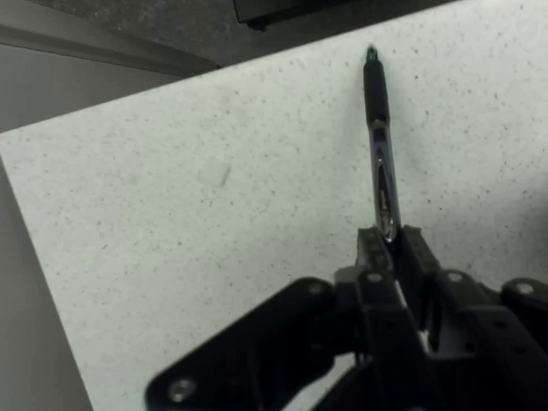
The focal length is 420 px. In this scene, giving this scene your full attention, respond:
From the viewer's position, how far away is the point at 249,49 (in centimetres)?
114.8

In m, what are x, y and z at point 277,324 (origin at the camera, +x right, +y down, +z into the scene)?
(0.001, 0.030, 0.105)

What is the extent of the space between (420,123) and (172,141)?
0.155 metres

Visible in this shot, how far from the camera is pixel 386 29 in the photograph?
0.232 meters

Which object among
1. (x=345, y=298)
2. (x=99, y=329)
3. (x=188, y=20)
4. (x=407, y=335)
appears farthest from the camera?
(x=188, y=20)

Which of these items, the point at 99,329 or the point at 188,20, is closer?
the point at 99,329

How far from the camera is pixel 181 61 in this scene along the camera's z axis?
871 millimetres

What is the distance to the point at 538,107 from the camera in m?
0.222

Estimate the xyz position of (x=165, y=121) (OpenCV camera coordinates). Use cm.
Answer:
(-6.8, -5.3, 27.3)

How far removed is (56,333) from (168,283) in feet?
0.631

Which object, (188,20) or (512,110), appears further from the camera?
(188,20)

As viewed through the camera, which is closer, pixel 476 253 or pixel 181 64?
pixel 476 253

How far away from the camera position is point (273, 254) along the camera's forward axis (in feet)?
0.905

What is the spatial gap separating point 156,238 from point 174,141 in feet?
0.222

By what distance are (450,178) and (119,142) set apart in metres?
0.211

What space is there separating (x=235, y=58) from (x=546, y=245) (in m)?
1.054

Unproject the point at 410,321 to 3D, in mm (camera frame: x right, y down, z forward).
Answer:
(32, 28, 97)

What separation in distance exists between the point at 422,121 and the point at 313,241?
0.325 ft

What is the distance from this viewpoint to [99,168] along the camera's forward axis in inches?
11.45

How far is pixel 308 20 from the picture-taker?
43.20 inches

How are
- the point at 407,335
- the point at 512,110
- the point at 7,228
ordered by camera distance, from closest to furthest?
the point at 407,335, the point at 512,110, the point at 7,228

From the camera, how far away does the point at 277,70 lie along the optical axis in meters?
0.251

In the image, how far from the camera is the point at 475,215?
24.1 cm
